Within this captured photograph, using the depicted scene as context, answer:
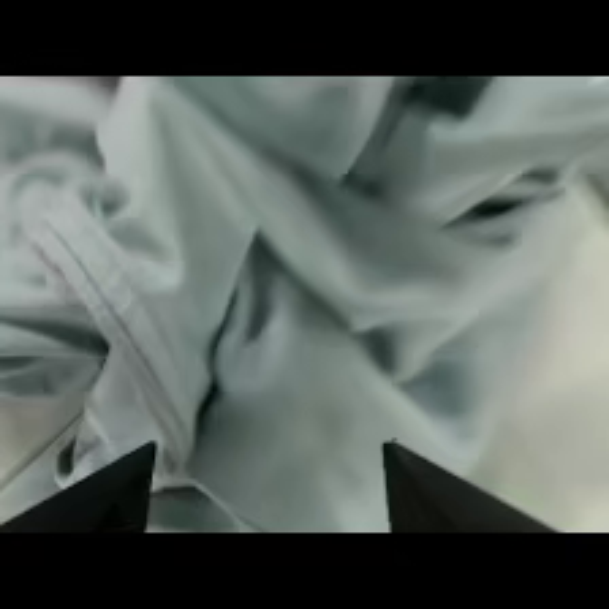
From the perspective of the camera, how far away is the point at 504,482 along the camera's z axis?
0.229 metres

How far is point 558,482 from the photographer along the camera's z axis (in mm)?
226

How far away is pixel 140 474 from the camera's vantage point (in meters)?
0.175

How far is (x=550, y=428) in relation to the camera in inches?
8.99

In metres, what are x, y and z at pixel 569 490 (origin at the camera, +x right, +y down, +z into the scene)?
(0.110, 0.055, 0.225)

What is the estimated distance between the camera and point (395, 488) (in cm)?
18.2

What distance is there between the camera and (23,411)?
0.845ft

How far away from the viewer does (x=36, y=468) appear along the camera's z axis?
0.255 metres

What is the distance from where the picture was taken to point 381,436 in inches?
8.96

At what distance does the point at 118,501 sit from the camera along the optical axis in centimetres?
15.7

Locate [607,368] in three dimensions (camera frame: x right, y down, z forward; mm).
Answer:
(123, 11, 225)

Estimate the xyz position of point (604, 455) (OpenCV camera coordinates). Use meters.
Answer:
(0.122, 0.042, 0.224)
